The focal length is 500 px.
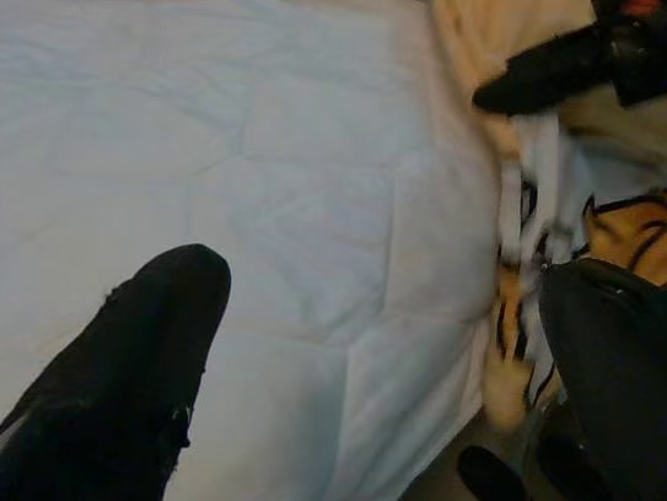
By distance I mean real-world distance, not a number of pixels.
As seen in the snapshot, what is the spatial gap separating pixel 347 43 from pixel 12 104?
0.235 metres

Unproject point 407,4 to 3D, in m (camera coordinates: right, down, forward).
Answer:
(0.058, -0.194, 0.387)

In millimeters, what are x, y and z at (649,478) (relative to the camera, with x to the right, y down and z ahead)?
(43, 31, 68)

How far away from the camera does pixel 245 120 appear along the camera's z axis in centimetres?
32.8

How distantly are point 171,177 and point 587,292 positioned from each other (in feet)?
0.867

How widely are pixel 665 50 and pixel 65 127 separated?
0.347 metres

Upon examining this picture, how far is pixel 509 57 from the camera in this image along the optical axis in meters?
0.316

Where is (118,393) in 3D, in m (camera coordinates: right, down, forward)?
(-0.027, 0.018, 0.063)

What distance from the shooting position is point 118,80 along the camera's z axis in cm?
34.9

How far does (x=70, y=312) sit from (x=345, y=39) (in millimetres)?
263

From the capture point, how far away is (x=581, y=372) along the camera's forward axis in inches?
3.35

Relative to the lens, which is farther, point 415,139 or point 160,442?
point 415,139

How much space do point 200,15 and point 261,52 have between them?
2.64 inches

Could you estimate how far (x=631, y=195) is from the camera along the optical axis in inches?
14.13

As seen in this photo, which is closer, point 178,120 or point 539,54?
point 539,54

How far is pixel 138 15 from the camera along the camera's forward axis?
1.271ft

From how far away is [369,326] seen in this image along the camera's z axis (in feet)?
0.916

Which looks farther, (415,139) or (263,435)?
(415,139)

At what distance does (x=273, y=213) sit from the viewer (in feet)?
0.959

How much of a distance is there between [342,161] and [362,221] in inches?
1.71

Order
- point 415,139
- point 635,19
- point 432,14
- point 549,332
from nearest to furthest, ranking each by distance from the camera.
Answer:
point 549,332 → point 635,19 → point 415,139 → point 432,14

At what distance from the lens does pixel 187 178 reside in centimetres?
30.3

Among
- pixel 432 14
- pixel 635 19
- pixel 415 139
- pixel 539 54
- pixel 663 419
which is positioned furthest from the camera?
pixel 432 14
